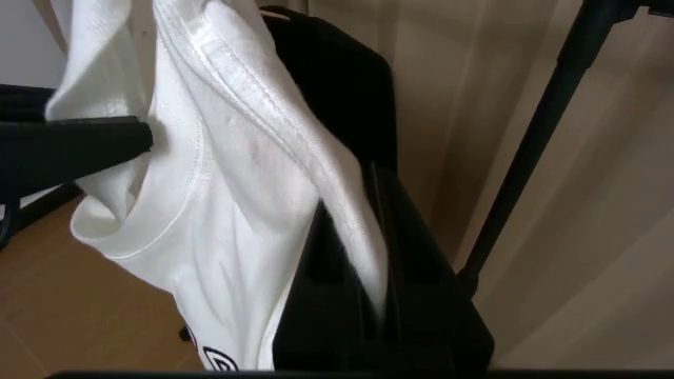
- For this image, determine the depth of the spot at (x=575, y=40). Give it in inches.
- 8.9 in.
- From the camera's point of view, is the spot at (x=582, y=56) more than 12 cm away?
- Yep.
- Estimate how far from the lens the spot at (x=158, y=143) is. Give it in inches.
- 7.8 in.
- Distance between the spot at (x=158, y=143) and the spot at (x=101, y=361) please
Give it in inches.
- 48.3 in.
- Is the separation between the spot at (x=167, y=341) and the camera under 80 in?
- Yep.
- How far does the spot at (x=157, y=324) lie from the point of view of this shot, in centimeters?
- 116.6 cm.
